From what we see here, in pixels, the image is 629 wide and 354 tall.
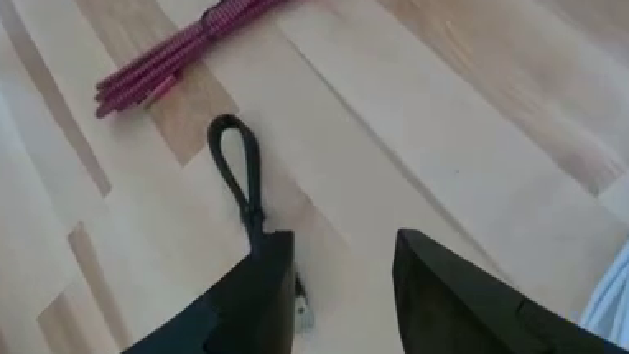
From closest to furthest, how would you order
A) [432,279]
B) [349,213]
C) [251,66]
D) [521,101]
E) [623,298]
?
1. [432,279]
2. [623,298]
3. [521,101]
4. [349,213]
5. [251,66]

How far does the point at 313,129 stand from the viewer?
25.8cm

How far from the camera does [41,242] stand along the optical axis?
1.053ft

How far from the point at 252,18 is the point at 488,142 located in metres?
0.142

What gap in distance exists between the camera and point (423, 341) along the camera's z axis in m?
0.087

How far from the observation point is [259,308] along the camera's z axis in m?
0.070

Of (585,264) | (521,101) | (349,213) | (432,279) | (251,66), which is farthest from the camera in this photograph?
(251,66)

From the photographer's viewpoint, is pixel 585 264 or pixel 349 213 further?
pixel 349 213

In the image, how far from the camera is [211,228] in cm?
27.0

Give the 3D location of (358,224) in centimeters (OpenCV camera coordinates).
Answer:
(1.9, 2.1, 23.7)

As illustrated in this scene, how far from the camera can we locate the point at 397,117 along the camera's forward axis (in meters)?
0.241

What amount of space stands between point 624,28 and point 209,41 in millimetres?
197

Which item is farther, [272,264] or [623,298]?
[623,298]

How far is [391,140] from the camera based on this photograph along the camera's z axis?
0.240 metres

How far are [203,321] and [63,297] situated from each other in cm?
27.5

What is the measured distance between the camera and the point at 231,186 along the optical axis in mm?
259

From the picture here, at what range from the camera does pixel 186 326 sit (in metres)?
0.065

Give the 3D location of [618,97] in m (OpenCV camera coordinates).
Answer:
(0.115, -0.030, 0.204)

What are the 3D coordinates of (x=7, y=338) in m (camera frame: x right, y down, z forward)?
(-0.186, 0.097, 0.315)

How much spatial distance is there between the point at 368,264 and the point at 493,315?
16.2 cm

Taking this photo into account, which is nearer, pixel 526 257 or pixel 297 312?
pixel 526 257

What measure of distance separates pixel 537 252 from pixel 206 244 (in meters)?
0.153

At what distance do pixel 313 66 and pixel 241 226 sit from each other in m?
0.087
